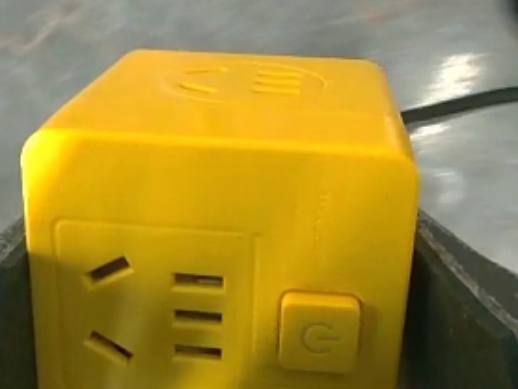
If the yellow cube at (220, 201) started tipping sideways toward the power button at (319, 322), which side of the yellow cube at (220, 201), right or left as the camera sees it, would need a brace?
right
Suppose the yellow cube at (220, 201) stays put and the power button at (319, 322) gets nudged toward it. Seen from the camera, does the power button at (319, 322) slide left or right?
left
